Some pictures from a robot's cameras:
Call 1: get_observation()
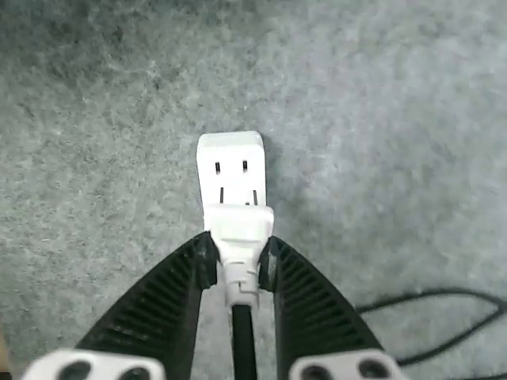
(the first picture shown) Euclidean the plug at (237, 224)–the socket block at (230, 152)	0.039 m
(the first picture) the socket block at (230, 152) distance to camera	0.150 m
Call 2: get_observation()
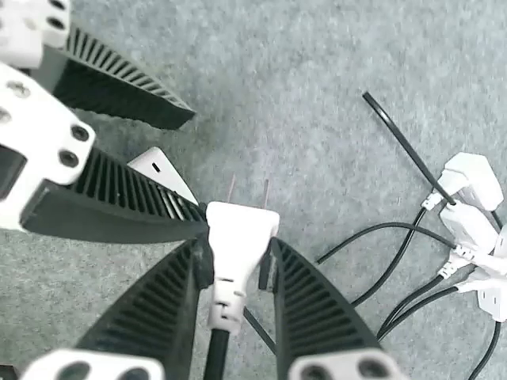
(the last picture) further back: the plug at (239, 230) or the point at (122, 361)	the plug at (239, 230)
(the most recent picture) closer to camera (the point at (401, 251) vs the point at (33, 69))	the point at (33, 69)
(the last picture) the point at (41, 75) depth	0.114 m
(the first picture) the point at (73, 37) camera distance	0.154 m
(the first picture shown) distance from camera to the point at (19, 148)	0.172 m
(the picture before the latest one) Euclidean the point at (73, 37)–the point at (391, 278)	0.208 m
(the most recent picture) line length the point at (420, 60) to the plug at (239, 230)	0.261 m
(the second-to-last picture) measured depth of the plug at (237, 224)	0.124 m
